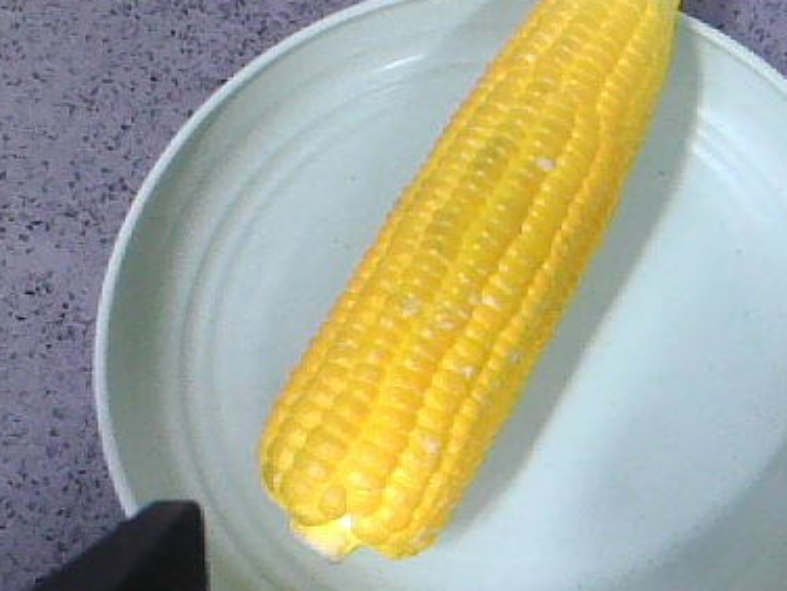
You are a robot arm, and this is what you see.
Looking at this frame, how far are the fingertips from the cob in cm? Roughly is fine.
I estimate 10cm.
how far is the white plate away from the gripper tips
In cm, please. Roughly is fine.
About 14cm.
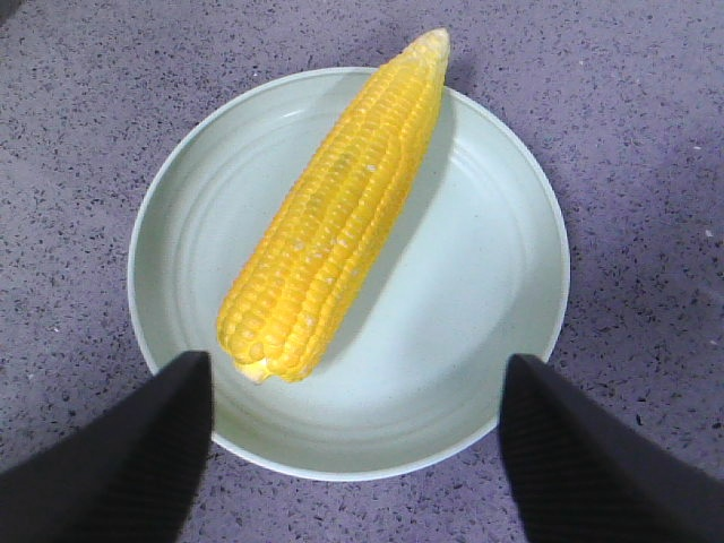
Looking at this frame, how far are the fingertips from the cob in cm? Roughly is fine.
I estimate 10cm.
how far is the white plate away from the gripper tips
In cm, please. Roughly is fine.
About 15cm.
